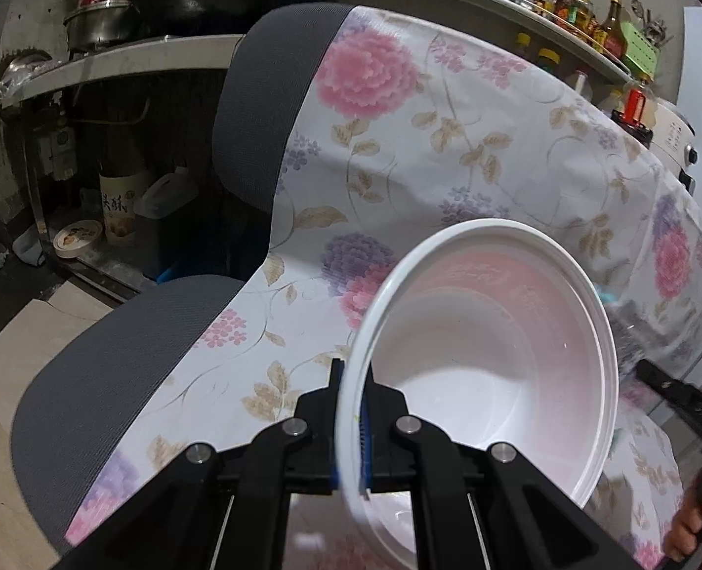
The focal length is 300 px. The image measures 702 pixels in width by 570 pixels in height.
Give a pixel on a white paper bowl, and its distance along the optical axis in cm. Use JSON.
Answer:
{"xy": [488, 365], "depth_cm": 14.5}

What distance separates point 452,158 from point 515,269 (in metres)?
0.182

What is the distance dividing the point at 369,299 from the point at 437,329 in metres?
0.219

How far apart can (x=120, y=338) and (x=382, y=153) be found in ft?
1.003

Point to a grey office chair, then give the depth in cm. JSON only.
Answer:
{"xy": [117, 356], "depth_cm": 20.3}

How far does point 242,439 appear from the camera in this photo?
0.193m

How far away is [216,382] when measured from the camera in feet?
0.741

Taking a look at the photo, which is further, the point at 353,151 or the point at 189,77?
the point at 189,77

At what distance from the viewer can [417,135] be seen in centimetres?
26.6

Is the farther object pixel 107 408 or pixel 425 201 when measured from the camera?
pixel 425 201

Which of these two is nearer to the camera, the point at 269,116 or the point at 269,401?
the point at 269,401

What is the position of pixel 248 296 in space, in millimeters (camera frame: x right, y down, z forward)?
(-113, 12, 322)

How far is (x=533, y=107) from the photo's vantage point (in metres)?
0.236

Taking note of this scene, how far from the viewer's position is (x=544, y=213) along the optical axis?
26.2 centimetres

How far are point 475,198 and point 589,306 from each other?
0.182 metres

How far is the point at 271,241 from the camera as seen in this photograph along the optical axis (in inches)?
14.15

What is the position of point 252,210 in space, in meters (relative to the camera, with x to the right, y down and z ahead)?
(-0.125, -0.096, 0.365)

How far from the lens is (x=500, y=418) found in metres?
0.138

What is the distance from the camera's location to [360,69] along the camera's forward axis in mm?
257
